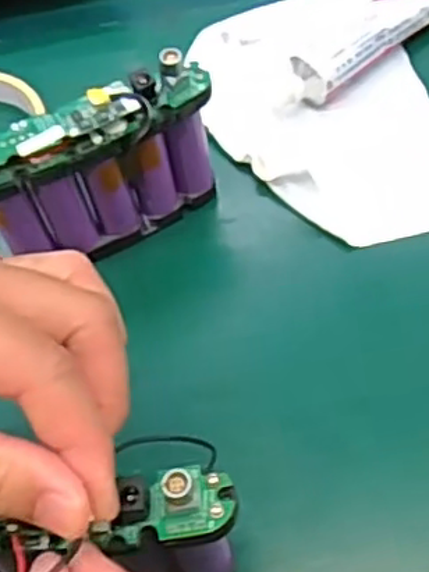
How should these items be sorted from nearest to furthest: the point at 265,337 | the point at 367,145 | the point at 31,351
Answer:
the point at 31,351 → the point at 265,337 → the point at 367,145

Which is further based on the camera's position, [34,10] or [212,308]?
[34,10]

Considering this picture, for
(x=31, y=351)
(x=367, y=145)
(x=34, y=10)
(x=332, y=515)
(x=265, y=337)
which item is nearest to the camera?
(x=31, y=351)

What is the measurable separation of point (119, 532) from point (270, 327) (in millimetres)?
147

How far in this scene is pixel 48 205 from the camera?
36.9 centimetres

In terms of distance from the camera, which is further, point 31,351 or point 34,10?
point 34,10

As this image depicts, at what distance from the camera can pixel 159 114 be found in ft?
1.153

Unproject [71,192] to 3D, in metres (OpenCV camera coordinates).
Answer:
(-0.066, -0.044, 0.374)

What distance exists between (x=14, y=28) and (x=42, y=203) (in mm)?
196

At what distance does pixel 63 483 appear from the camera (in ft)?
0.756

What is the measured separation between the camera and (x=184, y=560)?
31.7 cm

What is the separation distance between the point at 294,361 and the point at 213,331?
0.143 feet

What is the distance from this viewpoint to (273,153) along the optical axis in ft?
1.385

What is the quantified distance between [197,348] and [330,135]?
0.143 meters

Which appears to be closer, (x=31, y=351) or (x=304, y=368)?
(x=31, y=351)

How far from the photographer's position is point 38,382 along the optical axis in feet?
0.756

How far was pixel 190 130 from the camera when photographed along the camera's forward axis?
37.4 centimetres

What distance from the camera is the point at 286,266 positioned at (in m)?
0.402

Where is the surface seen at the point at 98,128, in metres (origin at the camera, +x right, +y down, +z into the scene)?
(-0.050, -0.068, 0.342)

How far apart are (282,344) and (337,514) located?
3.25 inches

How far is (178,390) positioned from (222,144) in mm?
142

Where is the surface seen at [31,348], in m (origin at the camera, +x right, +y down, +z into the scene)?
(-0.051, 0.017, 0.230)

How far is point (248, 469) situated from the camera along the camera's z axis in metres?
0.345
